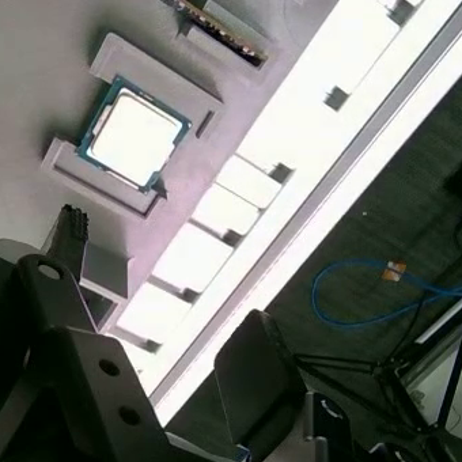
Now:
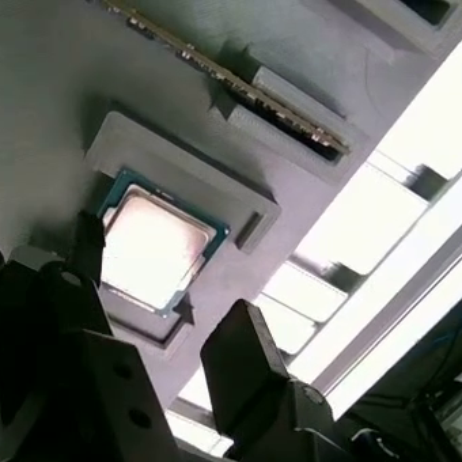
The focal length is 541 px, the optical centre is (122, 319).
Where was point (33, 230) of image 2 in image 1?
[49, 127]
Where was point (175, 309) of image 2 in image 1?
[153, 187]
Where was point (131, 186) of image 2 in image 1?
[122, 90]
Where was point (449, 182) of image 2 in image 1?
[349, 97]
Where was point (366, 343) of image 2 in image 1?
[297, 226]
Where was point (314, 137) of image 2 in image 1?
[244, 49]
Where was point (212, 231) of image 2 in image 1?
[179, 124]
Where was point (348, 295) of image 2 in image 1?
[282, 186]
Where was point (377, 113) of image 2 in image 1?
[293, 40]
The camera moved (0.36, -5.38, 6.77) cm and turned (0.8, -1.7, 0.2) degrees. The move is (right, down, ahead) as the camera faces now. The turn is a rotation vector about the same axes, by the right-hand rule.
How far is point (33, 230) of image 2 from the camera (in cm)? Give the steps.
Same point in image 1: (49, 127)
Lens distortion: small
Without the rotation = (49, 127) rotated by (-0.8, 1.7, -0.2) degrees = (65, 136)
Shift in y = 136 - 230 = -94 px
Pixels from centre = 136 - 319 = -183 px
Depth = (focal length * move down - pixels from centre * move ahead) / shift = (541 * (-5.38) - (-183) * 6.77) / (-94) = (-2910.58 - (-1238.91)) / (-94) = -1671.67 / (-94) = 17.8 cm
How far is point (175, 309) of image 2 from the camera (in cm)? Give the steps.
Same point in image 1: (153, 187)
Lens distortion: small
Without the rotation = (153, 187) rotated by (-0.8, 1.7, -0.2) degrees = (169, 195)
Shift in y = 195 - 309 = -114 px
Pixels from centre = 195 - 319 = -124 px
Depth = (focal length * move down - pixels from centre * move ahead) / shift = (541 * (-5.38) - (-124) * 6.77) / (-114) = (-2910.58 - (-839.48)) / (-114) = -2071.1 / (-114) = 18.2 cm
